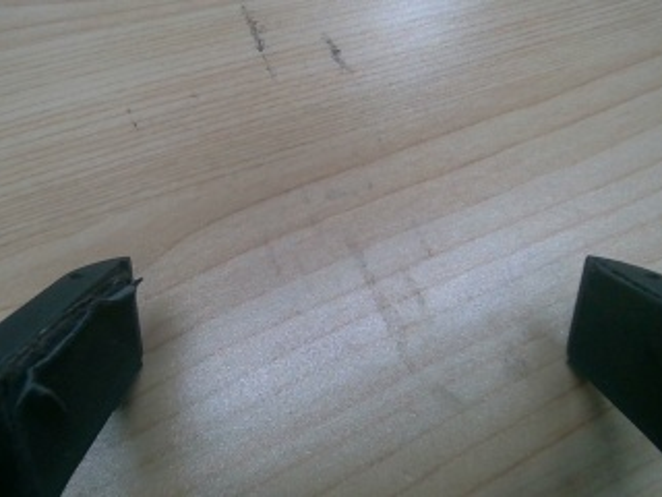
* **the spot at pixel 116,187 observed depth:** 116 mm
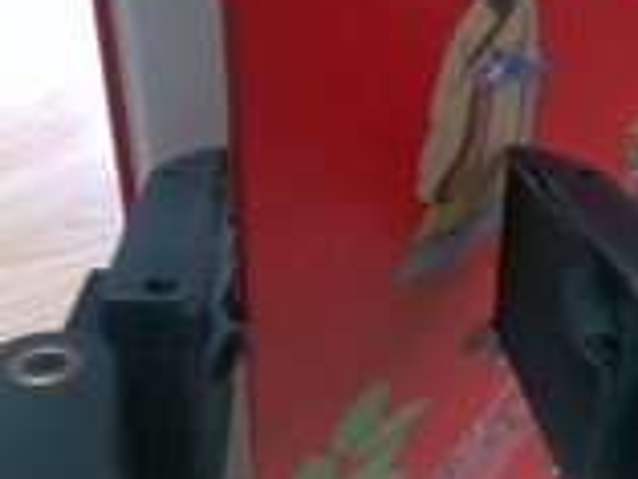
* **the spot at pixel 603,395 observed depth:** 74 mm
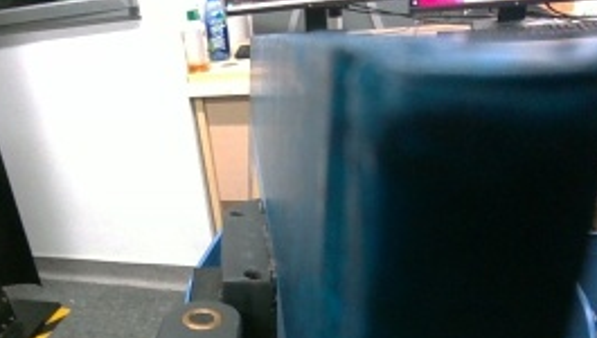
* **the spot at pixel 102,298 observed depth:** 1652 mm
